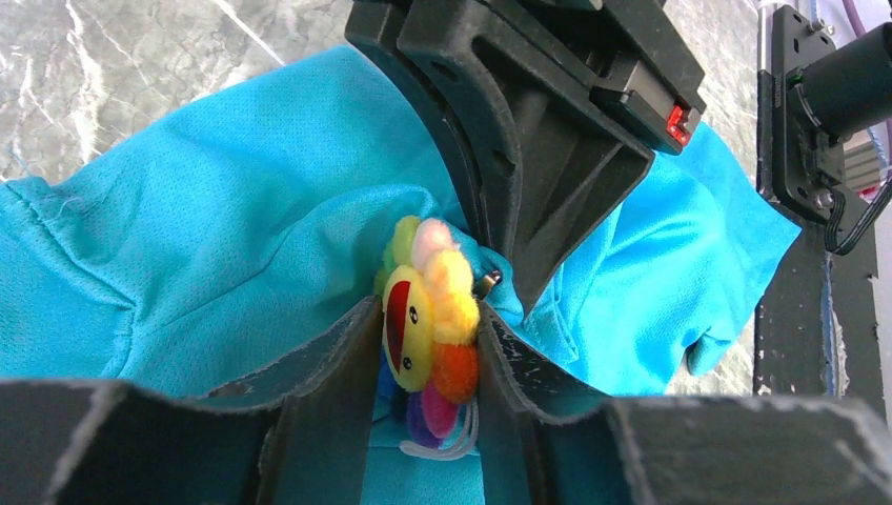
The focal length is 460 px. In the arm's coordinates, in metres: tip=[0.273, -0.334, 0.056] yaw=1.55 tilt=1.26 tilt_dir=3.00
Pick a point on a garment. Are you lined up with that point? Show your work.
Garment: at (194, 255)
Where the gripper would land if it went straight down: (426, 308)
Error right in the picture ≈ -0.071 m
Error up in the picture ≈ 0.011 m
Picture right, in the arm's axes = (cos(yaw), sin(yaw)) = (cos(1.55), sin(1.55)) = (0.021, 1.000)
Picture up, in the arm's axes = (-sin(yaw), cos(yaw)) = (-1.000, 0.021)
Move = error right * picture right + error up * picture up = -0.071 * (0.021, 1.000) + 0.011 * (-1.000, 0.021) = (-0.012, -0.071) m
Goal = tip + move = (0.273, -0.334) + (-0.012, -0.071) = (0.261, -0.405) m
Length of the move = sqrt((-0.012)^2 + (-0.071)^2) = 0.072 m
Lined up (within 0.02 m)? 0.072 >= 0.02, so no
